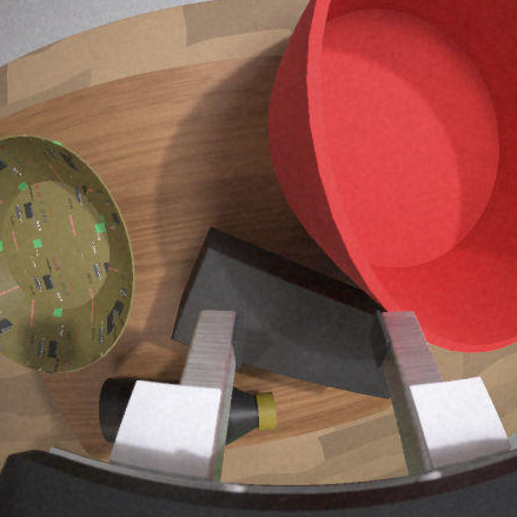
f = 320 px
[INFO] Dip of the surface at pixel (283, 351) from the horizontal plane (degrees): 0
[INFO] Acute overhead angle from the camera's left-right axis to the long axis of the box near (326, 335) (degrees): 25
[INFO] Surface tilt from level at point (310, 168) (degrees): 90
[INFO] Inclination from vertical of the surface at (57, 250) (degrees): 90
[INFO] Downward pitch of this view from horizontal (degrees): 73
